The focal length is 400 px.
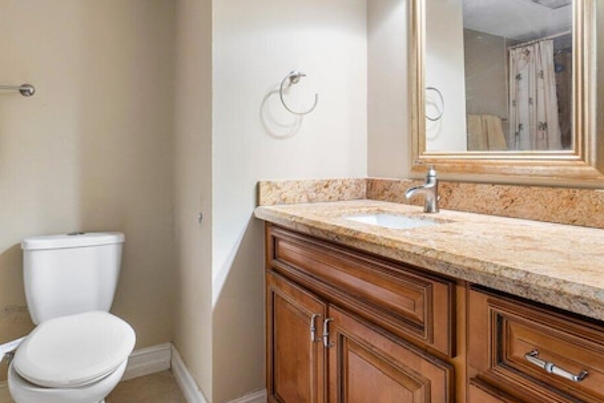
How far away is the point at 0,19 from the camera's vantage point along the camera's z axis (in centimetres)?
177

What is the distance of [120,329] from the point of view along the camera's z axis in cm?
161

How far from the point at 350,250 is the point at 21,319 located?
1658mm

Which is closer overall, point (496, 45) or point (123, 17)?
point (496, 45)

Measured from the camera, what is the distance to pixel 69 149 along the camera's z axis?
6.41 feet

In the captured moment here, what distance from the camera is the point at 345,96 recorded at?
188cm

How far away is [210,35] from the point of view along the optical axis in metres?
1.57

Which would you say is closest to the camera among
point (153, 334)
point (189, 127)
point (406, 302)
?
point (406, 302)

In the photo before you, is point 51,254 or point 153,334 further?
point 153,334

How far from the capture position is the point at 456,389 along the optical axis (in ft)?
2.82

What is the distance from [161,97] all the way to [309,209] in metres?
1.11

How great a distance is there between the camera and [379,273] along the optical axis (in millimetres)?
1042

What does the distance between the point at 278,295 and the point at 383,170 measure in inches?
30.3

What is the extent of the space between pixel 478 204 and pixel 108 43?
1.89 metres

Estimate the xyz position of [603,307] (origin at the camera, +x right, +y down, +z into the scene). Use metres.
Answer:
(0.44, 0.15, 0.58)

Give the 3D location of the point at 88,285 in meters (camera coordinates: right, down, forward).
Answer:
(-0.94, 0.36, 1.84)

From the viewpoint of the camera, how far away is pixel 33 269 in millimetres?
1745

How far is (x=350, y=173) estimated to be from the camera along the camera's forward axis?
1935 millimetres

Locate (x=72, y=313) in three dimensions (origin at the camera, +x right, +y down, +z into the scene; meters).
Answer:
(-1.00, 0.48, 1.83)

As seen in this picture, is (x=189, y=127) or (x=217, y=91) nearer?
(x=217, y=91)

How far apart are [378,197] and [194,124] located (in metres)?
0.91

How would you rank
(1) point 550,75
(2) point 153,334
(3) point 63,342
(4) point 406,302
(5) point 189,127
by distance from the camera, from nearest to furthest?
(4) point 406,302
(1) point 550,75
(3) point 63,342
(5) point 189,127
(2) point 153,334

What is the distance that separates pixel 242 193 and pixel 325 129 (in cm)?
50
